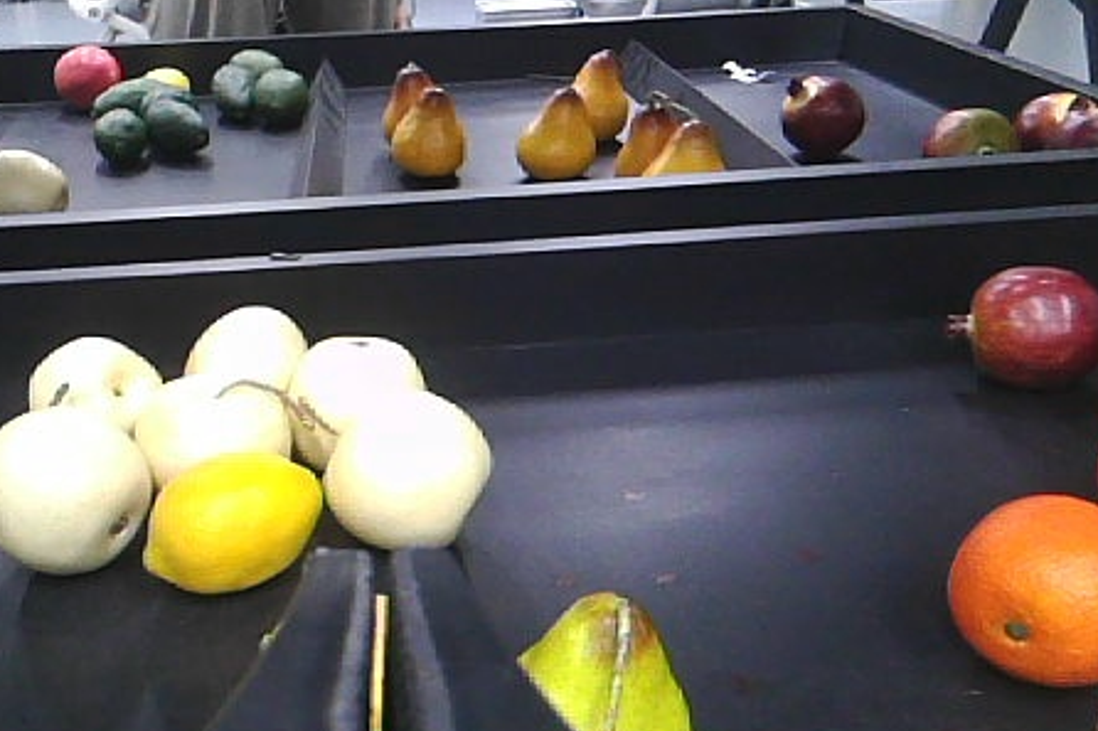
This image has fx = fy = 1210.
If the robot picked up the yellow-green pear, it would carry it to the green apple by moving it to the left in the frame.
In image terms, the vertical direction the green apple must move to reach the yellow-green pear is down.
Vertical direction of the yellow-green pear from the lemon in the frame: down
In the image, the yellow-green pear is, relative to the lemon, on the right.
